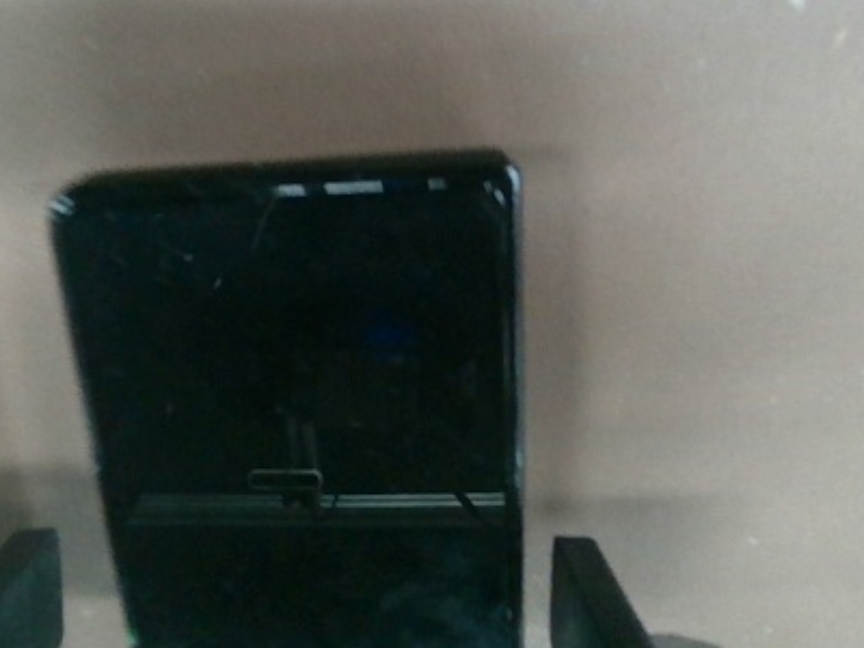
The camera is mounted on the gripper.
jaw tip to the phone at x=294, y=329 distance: 6.5cm
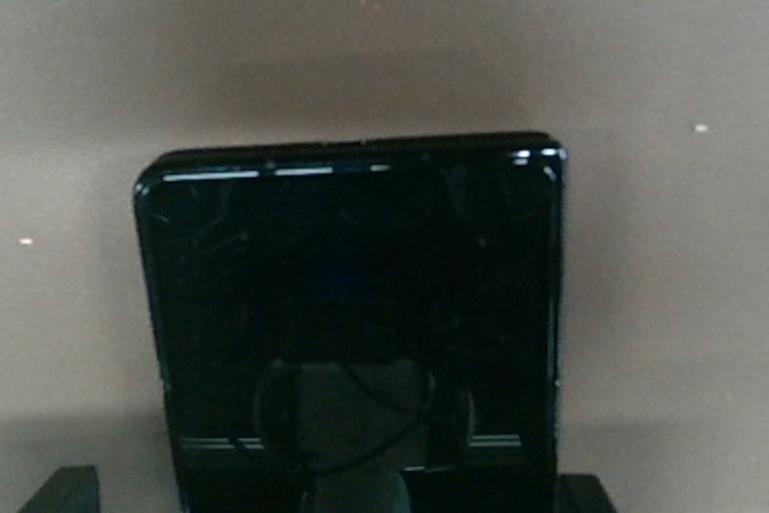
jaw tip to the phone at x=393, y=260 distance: 6.2cm
